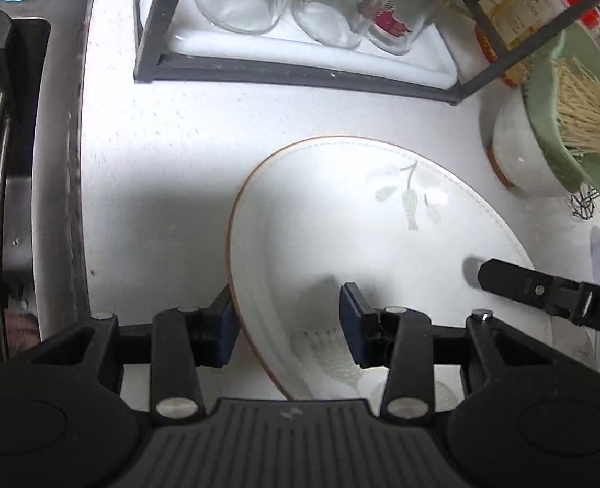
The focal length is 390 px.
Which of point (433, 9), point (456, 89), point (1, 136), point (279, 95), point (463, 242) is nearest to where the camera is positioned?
point (1, 136)

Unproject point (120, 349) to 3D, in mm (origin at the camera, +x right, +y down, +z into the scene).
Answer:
(-46, 28, 91)

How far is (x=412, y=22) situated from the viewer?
0.922 ft

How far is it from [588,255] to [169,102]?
1.773 feet

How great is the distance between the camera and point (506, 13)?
1.282ft

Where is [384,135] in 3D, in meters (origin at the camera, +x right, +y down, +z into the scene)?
(0.062, -0.078, 0.274)

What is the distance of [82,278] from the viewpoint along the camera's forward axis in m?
0.154

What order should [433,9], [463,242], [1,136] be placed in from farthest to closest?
[433,9] > [463,242] > [1,136]

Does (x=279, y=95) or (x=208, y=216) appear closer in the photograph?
(x=208, y=216)

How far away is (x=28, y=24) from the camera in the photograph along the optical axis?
0.161 metres

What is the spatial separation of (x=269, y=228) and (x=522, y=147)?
0.807ft

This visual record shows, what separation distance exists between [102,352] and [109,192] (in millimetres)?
114

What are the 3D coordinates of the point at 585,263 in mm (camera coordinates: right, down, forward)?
(380, 37, 421)

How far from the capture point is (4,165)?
162 millimetres

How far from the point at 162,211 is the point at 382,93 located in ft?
0.648

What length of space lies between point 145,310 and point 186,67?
0.130 metres

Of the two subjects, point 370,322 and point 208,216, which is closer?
point 370,322

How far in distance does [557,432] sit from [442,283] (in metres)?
0.168

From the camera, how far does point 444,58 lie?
317 millimetres

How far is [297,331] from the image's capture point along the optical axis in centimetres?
16.7

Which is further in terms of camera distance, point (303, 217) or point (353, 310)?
point (303, 217)

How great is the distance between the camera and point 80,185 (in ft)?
0.534

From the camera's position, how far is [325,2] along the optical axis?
248mm
